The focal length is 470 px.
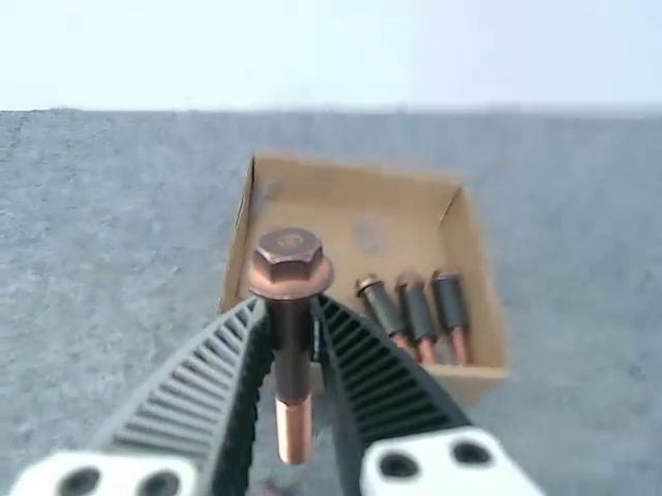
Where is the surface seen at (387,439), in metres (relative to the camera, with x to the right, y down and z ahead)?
(0.010, 0.033, 0.081)

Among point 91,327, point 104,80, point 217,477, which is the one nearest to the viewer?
point 217,477

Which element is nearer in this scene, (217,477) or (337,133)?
(217,477)

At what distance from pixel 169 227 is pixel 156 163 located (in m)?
0.068

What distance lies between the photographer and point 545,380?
29.1cm

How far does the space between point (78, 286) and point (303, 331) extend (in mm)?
222

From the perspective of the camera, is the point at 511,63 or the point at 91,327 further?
the point at 511,63

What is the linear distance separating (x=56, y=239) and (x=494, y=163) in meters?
0.348

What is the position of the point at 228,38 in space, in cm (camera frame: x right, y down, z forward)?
(-8.0, -16.4, 36.1)

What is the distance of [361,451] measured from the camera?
0.258 feet

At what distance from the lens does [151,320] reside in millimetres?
274

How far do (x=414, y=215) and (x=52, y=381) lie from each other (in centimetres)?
25.2

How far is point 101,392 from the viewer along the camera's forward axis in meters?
0.247

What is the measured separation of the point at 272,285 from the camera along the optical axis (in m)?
0.112

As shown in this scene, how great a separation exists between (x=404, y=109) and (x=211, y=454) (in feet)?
1.328

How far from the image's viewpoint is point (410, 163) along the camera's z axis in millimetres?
390

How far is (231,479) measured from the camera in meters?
0.080

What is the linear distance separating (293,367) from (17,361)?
20.6 cm

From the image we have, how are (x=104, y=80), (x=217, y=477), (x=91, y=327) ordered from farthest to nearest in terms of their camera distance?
(x=104, y=80), (x=91, y=327), (x=217, y=477)

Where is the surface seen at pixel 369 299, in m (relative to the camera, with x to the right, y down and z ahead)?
(0.024, 0.031, 0.295)

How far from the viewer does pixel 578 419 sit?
10.86 inches

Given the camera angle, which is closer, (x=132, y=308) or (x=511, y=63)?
(x=132, y=308)

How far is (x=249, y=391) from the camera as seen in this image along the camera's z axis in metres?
0.097
